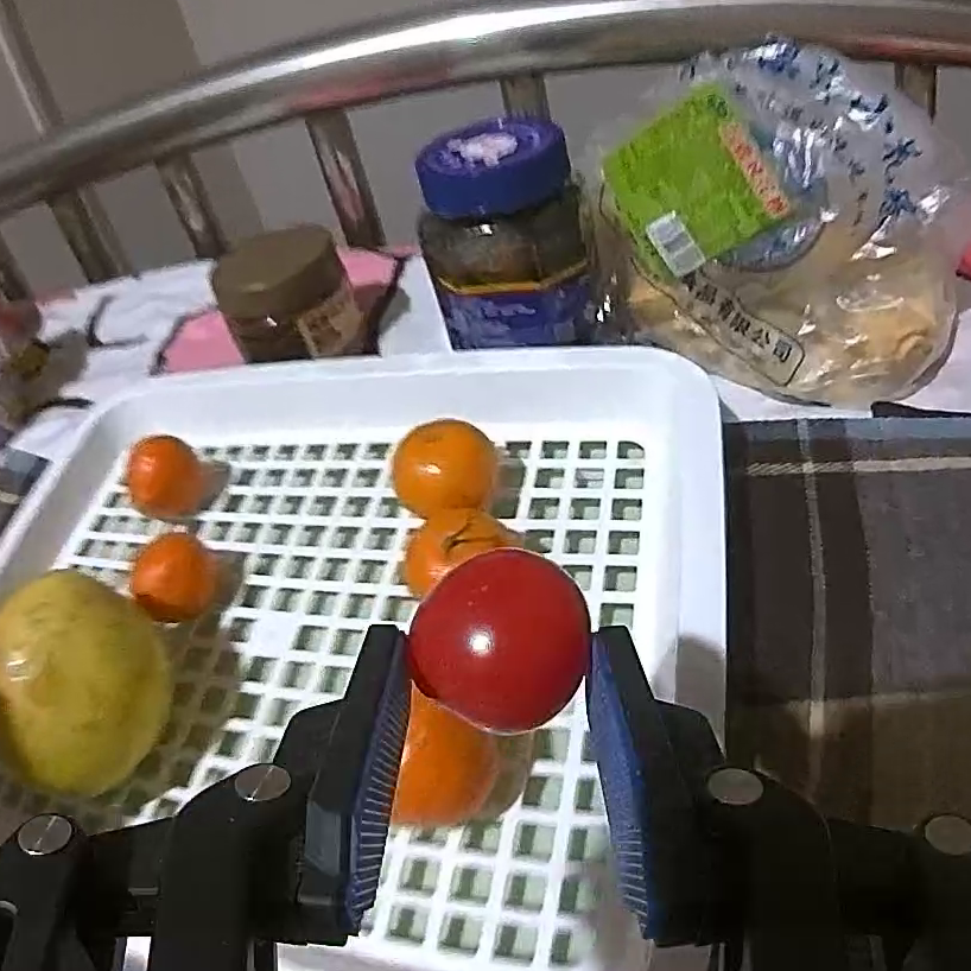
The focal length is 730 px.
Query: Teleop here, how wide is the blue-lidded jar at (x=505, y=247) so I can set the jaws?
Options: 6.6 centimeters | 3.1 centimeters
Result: 6.6 centimeters
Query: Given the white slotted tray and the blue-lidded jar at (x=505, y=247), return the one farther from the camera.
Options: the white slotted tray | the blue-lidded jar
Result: the blue-lidded jar
